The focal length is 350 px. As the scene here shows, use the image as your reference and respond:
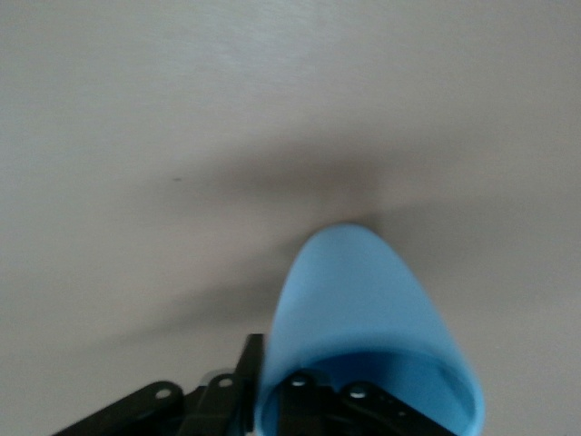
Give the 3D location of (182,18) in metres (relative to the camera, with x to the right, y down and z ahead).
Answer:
(-0.052, -0.096, 0.165)

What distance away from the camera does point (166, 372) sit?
0.236 m

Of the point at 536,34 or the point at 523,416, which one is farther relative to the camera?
the point at 523,416

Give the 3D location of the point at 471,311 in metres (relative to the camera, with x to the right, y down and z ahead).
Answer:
(0.114, 0.057, 0.224)

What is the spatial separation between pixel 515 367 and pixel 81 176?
30.0 cm

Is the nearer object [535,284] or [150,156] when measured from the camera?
[150,156]

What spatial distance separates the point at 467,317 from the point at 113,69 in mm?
249

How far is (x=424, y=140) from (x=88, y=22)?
0.175 meters

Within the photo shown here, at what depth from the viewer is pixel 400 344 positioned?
5.00 inches

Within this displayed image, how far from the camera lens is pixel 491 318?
22.6cm

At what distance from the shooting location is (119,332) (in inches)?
8.82

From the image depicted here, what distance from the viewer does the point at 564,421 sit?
0.258 m

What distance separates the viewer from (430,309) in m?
0.153

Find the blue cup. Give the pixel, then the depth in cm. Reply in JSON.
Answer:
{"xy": [349, 290], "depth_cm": 14.1}

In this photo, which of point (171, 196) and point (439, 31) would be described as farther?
point (171, 196)

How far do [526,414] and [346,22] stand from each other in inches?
11.44

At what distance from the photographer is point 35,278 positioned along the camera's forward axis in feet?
0.688

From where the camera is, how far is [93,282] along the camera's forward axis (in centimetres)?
21.1
